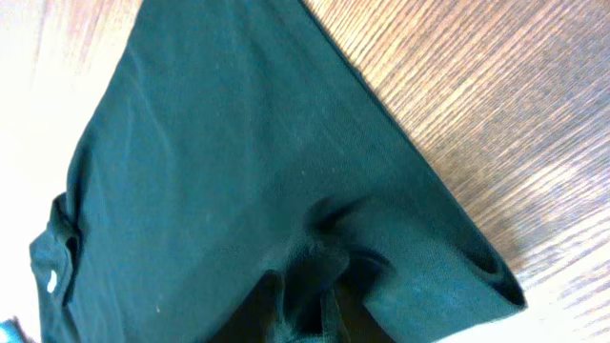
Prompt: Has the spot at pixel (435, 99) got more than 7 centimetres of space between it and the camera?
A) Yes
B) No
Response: A

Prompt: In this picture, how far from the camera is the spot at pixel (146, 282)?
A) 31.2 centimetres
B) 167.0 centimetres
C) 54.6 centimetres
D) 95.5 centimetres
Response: A

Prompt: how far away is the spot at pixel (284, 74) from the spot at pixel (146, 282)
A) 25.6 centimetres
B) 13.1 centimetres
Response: A

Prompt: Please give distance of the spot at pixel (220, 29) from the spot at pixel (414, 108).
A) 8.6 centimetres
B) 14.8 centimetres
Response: B

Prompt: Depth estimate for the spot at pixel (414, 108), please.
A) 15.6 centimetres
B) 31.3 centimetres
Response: A

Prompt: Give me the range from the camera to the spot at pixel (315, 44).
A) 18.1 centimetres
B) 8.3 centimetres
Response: A

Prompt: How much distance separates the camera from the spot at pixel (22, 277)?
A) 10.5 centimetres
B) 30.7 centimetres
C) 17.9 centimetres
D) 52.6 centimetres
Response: D

